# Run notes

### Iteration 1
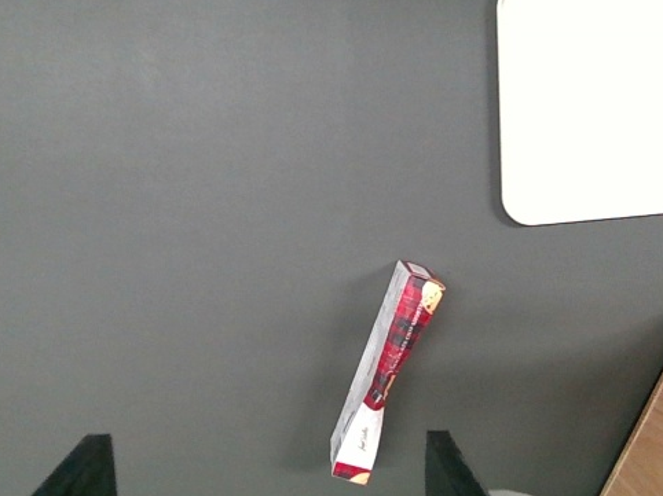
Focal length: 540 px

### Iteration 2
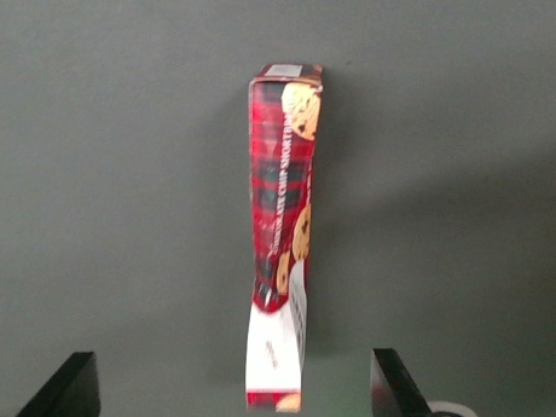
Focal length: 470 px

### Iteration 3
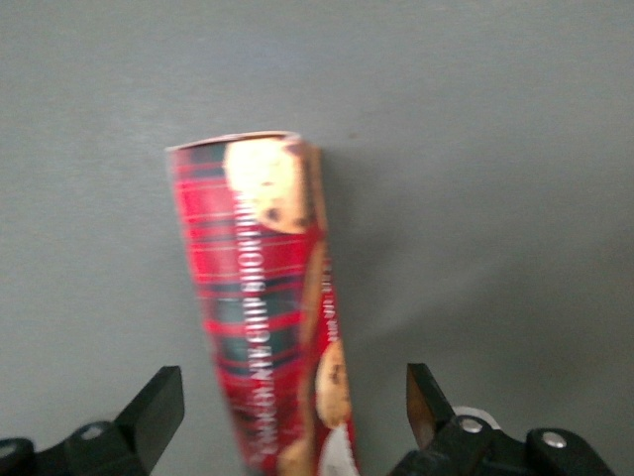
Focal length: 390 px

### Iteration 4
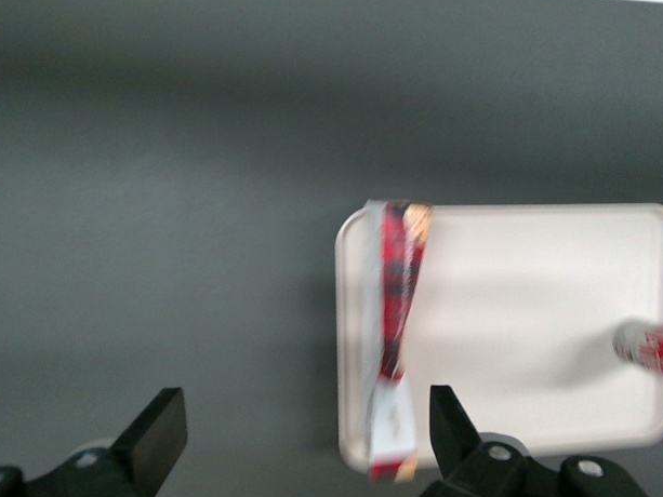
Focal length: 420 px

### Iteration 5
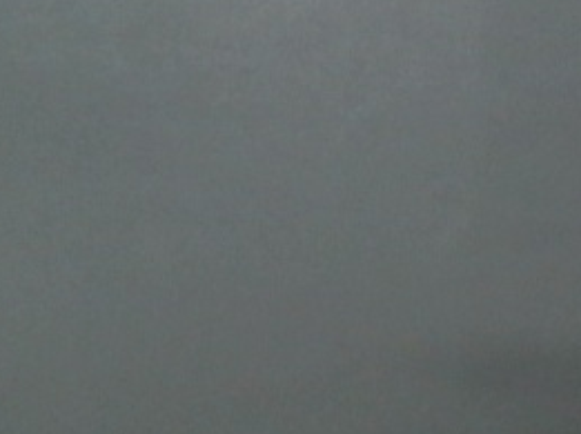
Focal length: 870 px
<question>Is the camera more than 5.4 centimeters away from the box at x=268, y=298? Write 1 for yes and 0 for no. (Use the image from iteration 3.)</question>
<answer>1</answer>
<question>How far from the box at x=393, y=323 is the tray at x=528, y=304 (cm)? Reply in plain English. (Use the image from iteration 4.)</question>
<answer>Roughly 19 centimeters in a straight line.</answer>
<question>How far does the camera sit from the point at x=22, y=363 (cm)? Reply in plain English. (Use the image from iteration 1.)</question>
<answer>About 61 centimeters from the camera.</answer>
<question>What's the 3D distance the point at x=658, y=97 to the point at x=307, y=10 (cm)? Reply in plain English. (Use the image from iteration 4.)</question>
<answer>Close to 39 centimeters.</answer>
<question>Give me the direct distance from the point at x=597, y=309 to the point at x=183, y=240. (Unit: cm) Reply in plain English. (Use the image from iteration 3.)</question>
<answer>It comes to 23 centimeters.</answer>
